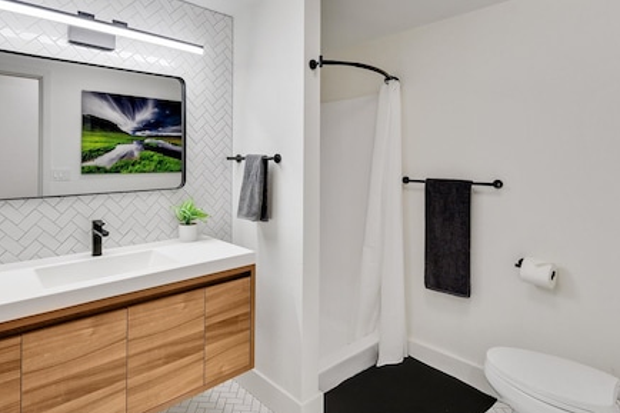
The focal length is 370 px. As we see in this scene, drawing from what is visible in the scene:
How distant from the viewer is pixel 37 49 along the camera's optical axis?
1.57m

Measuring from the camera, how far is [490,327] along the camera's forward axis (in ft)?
8.08

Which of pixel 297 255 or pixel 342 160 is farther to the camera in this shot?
pixel 342 160

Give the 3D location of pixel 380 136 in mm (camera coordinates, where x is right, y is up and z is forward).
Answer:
(485, 507, 2649)

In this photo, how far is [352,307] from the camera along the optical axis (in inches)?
119

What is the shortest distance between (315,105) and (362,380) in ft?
5.82

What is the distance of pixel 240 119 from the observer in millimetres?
2368

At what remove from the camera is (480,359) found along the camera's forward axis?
254 cm

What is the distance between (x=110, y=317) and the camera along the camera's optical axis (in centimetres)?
147

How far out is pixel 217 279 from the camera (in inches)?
72.8

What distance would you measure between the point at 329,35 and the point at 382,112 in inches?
27.9

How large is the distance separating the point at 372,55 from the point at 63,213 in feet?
7.80

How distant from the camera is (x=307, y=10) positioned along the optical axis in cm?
188

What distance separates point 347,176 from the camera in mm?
3030

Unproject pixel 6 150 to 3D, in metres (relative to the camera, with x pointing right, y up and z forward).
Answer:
(-1.39, 0.25, 1.53)

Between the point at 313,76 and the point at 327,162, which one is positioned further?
the point at 327,162

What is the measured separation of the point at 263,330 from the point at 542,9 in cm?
242

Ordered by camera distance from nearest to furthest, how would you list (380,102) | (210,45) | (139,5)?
(139,5) → (210,45) → (380,102)

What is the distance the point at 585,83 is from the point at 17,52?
281 cm

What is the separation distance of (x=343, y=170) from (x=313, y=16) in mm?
1365

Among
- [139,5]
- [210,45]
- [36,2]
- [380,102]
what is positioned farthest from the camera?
[380,102]

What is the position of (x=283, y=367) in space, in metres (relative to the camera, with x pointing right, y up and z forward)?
(-0.17, -0.89, 2.18)

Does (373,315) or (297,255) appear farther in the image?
(373,315)
